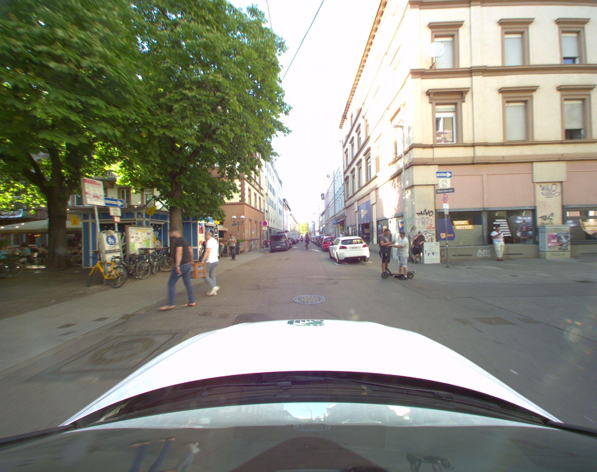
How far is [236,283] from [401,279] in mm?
5575

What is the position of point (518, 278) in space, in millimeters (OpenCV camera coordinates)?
(7232, 1444, 7501)

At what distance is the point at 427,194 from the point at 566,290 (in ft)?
21.8

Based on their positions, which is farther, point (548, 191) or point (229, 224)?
point (229, 224)

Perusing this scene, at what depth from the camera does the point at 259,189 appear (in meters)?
31.2

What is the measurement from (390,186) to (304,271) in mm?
8658

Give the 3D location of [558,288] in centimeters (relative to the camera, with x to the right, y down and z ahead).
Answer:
(680, 142, 592)

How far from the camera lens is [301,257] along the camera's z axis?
51.1ft

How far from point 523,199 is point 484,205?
2018 millimetres

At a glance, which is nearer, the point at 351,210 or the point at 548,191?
the point at 548,191

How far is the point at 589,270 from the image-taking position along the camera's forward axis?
8.37 metres

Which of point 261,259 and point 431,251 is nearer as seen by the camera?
point 431,251

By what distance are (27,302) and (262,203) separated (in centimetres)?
2838

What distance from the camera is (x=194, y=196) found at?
1119 cm

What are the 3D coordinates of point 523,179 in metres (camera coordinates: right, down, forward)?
(11.19, -2.77, 11.32)

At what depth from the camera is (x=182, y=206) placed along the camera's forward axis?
10.9 metres

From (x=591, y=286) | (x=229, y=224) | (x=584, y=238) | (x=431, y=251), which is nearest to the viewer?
(x=591, y=286)

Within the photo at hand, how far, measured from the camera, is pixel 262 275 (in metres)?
9.03

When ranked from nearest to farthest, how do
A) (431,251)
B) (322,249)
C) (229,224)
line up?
(431,251) < (229,224) < (322,249)

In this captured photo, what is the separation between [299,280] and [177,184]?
7.37m

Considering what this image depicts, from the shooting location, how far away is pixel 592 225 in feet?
39.3

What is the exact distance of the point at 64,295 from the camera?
6508 mm

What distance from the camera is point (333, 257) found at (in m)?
15.7
